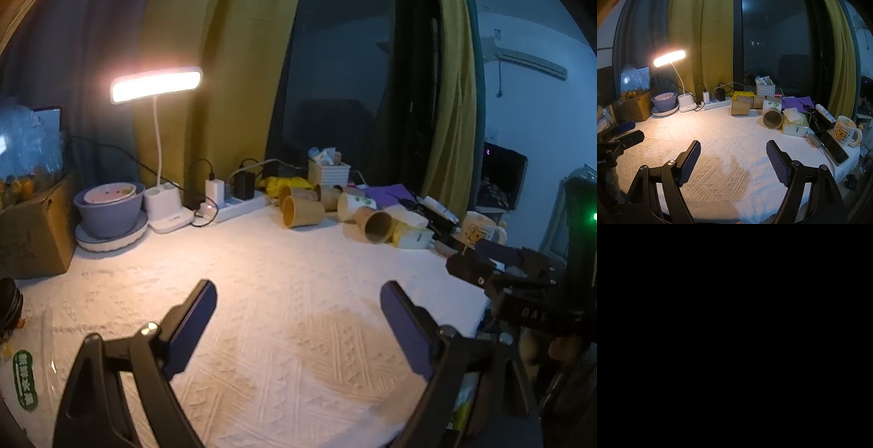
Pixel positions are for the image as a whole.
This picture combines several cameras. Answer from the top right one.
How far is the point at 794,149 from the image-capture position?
270 mm

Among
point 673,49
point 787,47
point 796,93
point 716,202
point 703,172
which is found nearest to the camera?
point 716,202

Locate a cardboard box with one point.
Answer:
[634,110]

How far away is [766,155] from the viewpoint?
26.5cm

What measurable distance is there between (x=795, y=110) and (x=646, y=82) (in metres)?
0.811

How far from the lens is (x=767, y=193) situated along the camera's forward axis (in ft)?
0.548

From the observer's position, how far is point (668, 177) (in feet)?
0.168

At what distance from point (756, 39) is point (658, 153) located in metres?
0.926

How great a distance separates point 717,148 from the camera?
0.296m

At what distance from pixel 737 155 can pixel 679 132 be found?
0.241 metres

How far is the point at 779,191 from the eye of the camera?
0.167 m

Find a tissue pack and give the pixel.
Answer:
[795,124]

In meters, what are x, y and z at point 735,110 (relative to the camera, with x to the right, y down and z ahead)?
(0.008, -0.015, 0.458)

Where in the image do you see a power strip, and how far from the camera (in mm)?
(716, 102), 567 mm

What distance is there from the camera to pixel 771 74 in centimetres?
80.4

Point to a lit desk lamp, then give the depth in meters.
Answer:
[670, 57], 0.357 meters

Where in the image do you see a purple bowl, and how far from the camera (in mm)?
(665, 101), 469 mm

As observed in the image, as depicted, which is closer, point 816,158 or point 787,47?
point 816,158

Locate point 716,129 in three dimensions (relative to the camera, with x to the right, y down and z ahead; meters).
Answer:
(-0.067, 0.056, 0.387)

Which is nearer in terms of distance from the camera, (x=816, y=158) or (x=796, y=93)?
(x=816, y=158)

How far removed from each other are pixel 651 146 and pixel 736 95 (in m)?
0.471

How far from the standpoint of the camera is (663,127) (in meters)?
0.388
